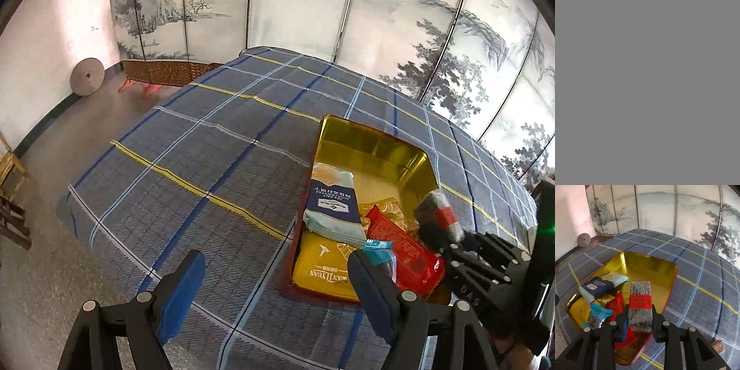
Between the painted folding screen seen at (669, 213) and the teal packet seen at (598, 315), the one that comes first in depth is the teal packet.
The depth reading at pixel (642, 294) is 10.3 centimetres.
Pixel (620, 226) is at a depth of 124.8 centimetres.
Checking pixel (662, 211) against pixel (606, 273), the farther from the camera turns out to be pixel (662, 211).
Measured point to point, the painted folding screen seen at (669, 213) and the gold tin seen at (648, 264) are 90.5 centimetres apart.
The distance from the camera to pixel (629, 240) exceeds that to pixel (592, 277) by 26.5 centimetres.
